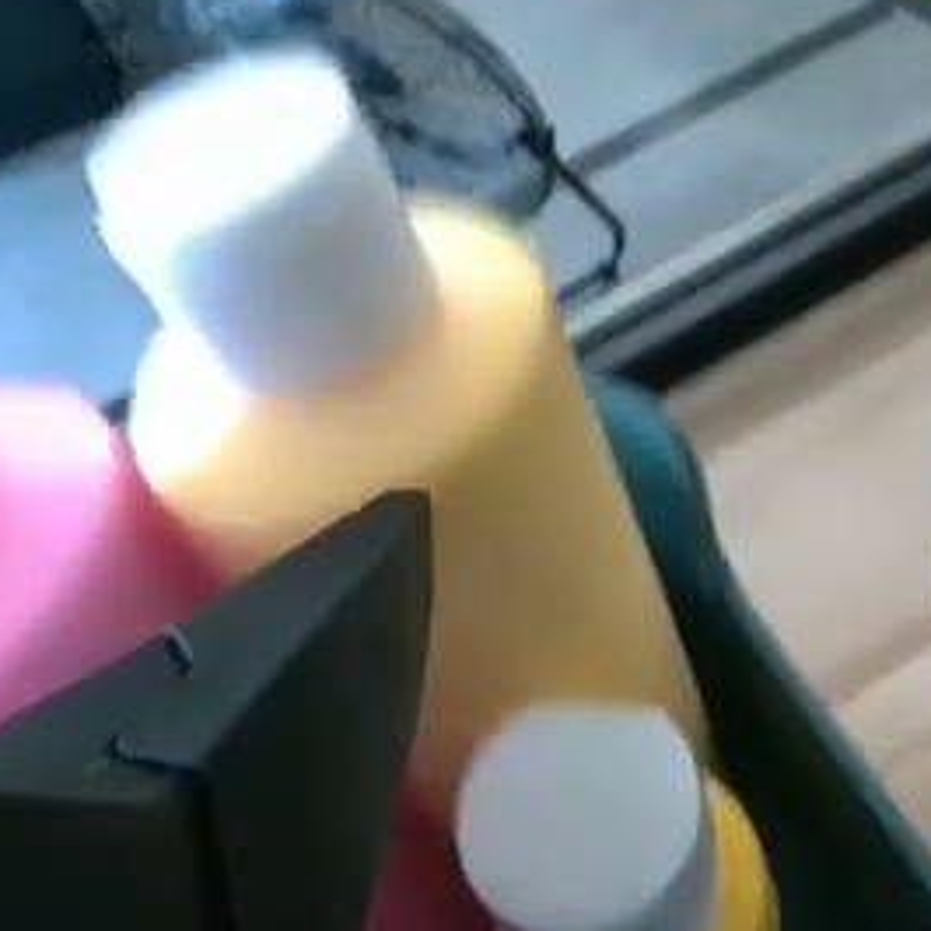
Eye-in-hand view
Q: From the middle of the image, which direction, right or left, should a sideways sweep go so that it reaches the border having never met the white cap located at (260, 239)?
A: right
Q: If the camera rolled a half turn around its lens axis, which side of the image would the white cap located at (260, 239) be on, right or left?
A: right
